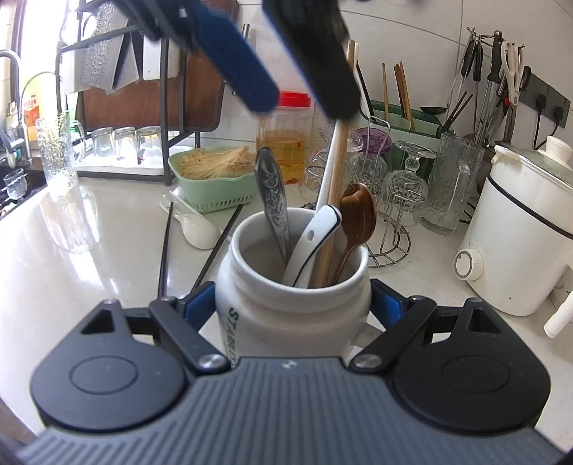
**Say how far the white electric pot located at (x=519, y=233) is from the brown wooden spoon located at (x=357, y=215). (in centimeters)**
~23.8 cm

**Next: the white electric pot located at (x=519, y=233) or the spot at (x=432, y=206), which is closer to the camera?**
It looks like the white electric pot located at (x=519, y=233) is nearer.

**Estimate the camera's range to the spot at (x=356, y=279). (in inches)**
Its depth is about 3.8 in.

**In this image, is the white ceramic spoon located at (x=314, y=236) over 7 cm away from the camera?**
Yes

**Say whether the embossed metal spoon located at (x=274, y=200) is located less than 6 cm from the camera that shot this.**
No

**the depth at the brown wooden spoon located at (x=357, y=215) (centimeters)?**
Depth: 11.3 cm.

